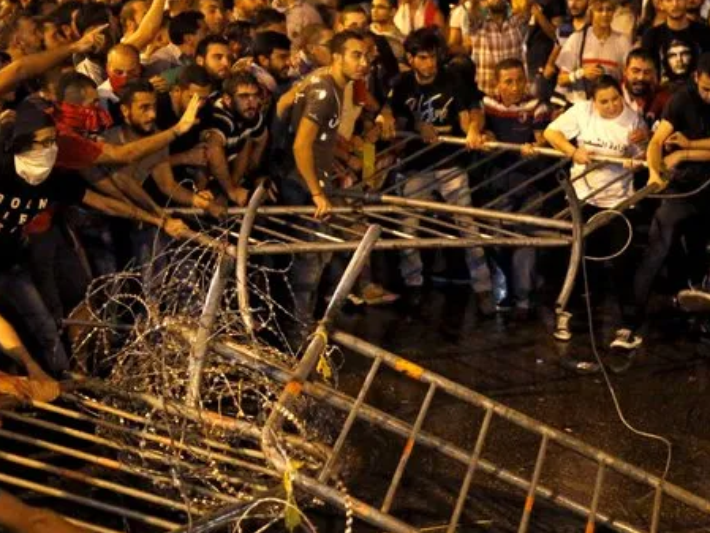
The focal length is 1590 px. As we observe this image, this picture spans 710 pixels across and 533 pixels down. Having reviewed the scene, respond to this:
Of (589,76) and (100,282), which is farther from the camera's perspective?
(589,76)

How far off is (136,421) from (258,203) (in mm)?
1117

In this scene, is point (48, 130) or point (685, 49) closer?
point (48, 130)

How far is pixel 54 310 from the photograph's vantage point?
7.97 m

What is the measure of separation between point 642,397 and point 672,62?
313 cm

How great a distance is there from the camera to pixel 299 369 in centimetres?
565

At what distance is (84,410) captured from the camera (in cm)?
713

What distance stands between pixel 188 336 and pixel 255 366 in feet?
1.29

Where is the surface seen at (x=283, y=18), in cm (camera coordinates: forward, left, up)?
(1142, 51, 178)

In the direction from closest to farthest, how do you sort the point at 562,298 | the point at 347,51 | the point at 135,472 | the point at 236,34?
the point at 135,472
the point at 562,298
the point at 347,51
the point at 236,34

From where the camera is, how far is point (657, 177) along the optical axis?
8.88 metres

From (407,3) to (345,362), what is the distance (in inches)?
212

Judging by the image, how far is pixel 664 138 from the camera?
9.20m

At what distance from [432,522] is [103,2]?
5619 mm

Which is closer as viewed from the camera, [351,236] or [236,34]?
[351,236]

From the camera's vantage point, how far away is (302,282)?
905 cm

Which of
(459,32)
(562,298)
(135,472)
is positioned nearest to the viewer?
(135,472)

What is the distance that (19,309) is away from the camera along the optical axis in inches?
304

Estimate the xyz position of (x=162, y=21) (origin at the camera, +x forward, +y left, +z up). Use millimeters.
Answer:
(10110, 1228, 1560)

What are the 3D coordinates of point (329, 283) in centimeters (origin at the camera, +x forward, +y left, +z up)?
(1026, 16, -11)

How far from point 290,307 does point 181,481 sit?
396 cm

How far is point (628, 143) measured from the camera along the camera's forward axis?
948 cm

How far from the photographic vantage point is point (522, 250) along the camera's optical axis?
9.89 m
